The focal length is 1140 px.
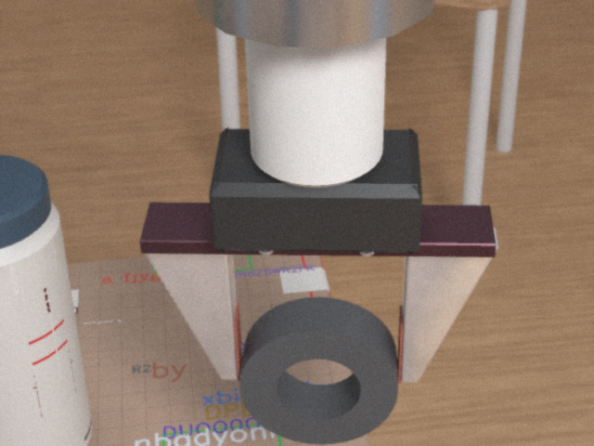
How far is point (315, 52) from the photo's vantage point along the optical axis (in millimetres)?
334

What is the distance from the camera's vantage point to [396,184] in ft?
1.20

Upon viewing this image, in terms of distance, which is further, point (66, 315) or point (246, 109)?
point (246, 109)

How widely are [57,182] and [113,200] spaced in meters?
0.12

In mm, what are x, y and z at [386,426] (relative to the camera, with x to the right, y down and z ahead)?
(117, 266, 1489)

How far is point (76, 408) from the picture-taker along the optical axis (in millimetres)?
518

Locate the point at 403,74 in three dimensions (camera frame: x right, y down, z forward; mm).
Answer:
(217, -302, 2333)

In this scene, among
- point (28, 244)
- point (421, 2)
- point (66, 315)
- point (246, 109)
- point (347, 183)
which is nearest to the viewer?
point (421, 2)

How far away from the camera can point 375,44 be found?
342 millimetres

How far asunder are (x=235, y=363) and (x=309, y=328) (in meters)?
0.04

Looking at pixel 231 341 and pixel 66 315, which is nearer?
pixel 231 341

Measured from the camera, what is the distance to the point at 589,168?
2.02m

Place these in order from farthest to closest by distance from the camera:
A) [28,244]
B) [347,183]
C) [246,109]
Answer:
[246,109]
[28,244]
[347,183]

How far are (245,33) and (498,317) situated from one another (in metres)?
1.40

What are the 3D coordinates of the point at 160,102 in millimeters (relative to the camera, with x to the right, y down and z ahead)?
(-270, -237, 2249)

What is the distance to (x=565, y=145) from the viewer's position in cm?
208.5

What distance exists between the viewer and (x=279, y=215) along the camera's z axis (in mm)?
372

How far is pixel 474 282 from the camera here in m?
0.40

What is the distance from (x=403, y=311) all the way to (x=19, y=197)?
16.1cm

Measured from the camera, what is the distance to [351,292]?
68.10 inches

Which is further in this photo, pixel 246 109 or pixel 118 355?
pixel 246 109

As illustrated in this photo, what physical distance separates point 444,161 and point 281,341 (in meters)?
1.66

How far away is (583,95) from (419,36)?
411 mm
